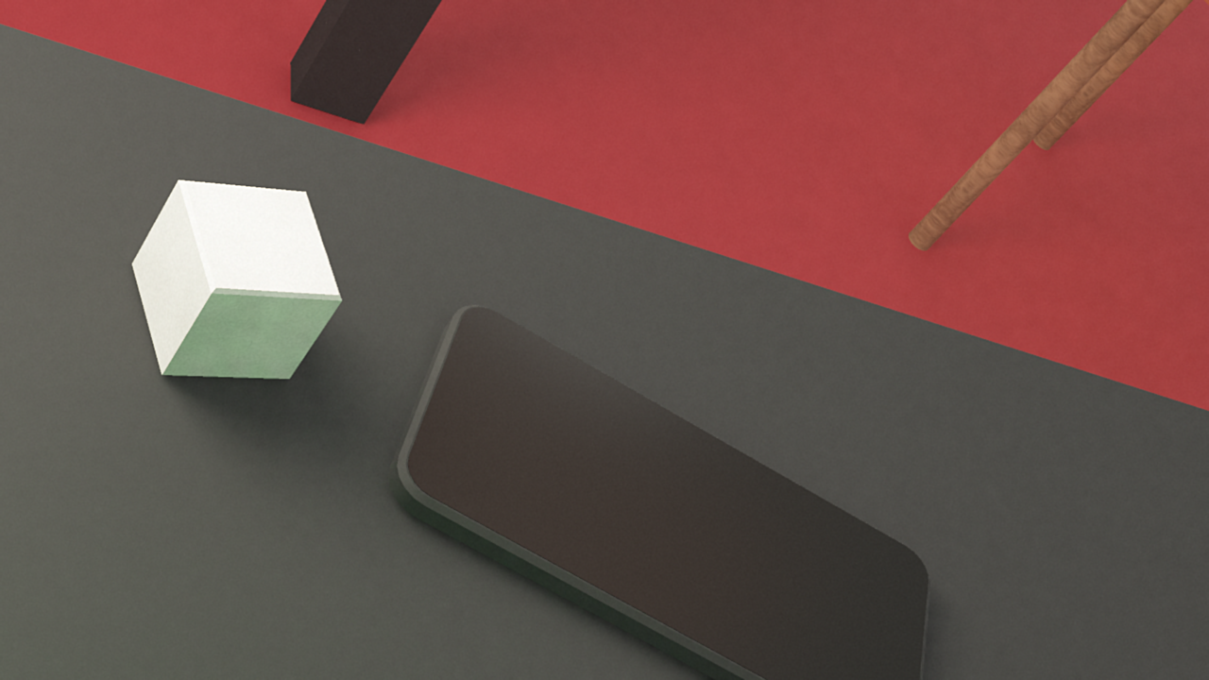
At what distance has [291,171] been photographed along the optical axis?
1.721ft

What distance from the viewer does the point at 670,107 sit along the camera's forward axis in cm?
214.9

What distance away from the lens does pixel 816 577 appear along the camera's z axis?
1.702 feet

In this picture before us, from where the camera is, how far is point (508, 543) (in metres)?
0.47

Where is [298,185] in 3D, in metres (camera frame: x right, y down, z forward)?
(-0.080, -0.041, 0.523)

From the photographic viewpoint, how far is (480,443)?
1.596ft

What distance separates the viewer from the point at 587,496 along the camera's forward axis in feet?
1.62

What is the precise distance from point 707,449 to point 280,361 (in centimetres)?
12.2

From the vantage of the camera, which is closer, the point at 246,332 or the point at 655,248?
the point at 246,332

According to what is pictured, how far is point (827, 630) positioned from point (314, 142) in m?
0.19

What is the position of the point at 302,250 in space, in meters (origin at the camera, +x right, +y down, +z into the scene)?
(-0.070, -0.021, 0.460)

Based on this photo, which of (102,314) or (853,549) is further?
(853,549)

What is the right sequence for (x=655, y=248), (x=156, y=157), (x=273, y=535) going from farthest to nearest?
(x=655, y=248)
(x=156, y=157)
(x=273, y=535)

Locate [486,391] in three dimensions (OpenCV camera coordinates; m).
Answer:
(-0.029, 0.013, 0.499)

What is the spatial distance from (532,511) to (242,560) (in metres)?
0.08

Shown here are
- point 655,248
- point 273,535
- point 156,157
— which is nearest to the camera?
point 273,535

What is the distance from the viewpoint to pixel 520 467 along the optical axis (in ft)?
1.60

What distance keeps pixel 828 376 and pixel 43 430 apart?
0.24 m

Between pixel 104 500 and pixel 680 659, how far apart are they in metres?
0.14

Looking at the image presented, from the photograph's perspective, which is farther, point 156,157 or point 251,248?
point 156,157

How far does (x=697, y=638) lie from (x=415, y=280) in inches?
4.76

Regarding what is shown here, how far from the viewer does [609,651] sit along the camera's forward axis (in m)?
0.48

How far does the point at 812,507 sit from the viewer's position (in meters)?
0.54
